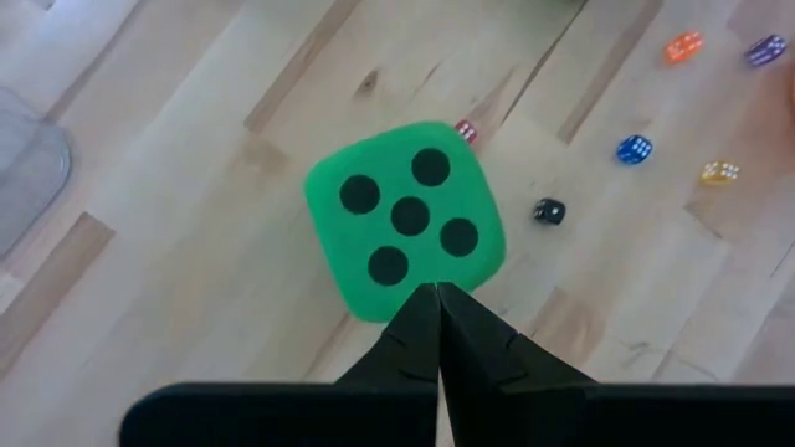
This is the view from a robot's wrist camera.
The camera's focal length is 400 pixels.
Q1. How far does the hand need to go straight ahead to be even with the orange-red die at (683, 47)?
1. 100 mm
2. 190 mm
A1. 2.

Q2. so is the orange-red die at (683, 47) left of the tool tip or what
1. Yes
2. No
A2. 2.

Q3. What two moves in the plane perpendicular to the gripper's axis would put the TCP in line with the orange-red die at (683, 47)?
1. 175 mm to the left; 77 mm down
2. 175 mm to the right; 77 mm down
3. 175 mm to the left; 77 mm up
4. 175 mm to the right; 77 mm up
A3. 4.

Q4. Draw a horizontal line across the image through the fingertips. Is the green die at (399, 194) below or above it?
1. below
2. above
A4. 2.

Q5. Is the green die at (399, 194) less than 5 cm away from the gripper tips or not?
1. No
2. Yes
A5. 1.

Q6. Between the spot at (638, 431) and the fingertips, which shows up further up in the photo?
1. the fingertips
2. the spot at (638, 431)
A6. 1.

